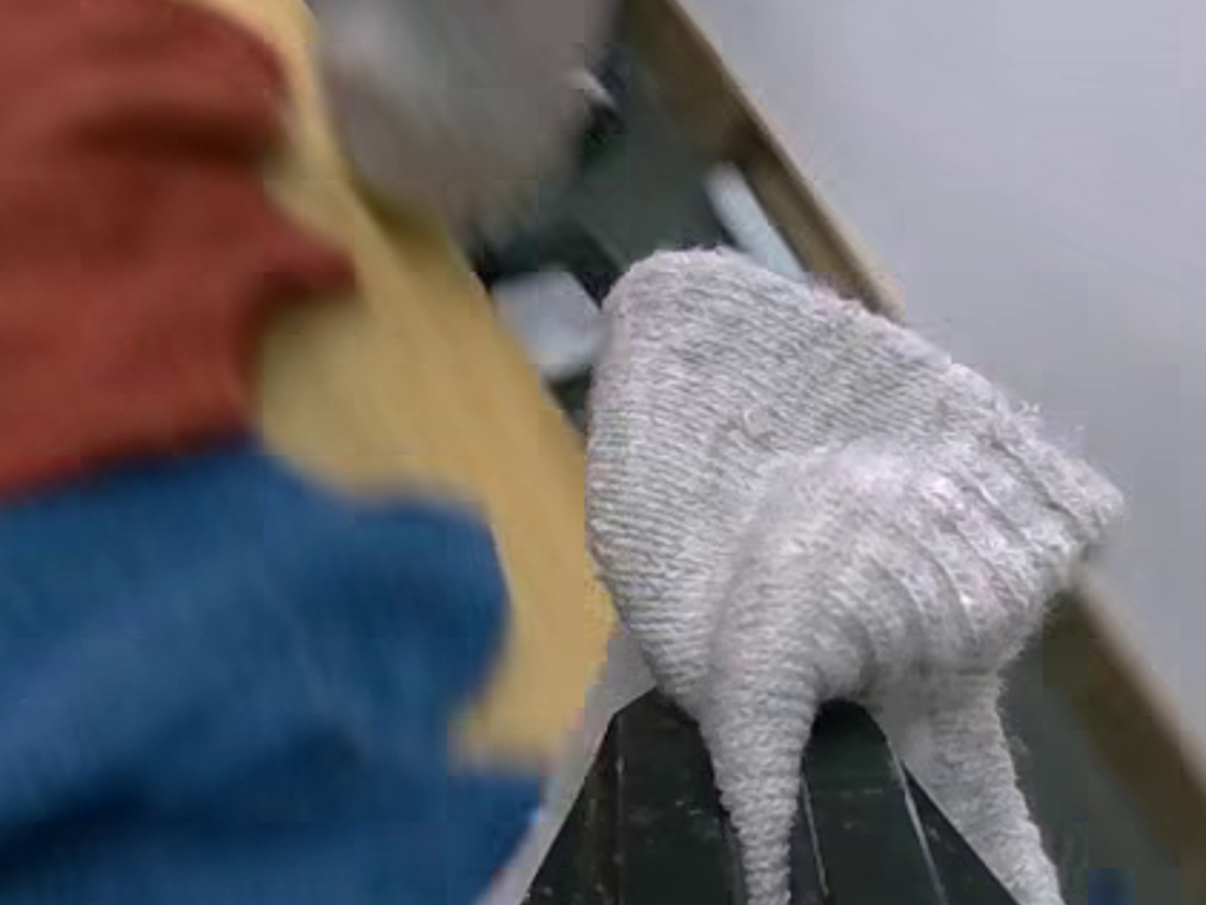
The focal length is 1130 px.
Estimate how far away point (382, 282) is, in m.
0.318
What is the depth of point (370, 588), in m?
0.251
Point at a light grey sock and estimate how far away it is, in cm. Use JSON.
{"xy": [462, 12], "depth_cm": 28.1}
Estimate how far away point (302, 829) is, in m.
0.219
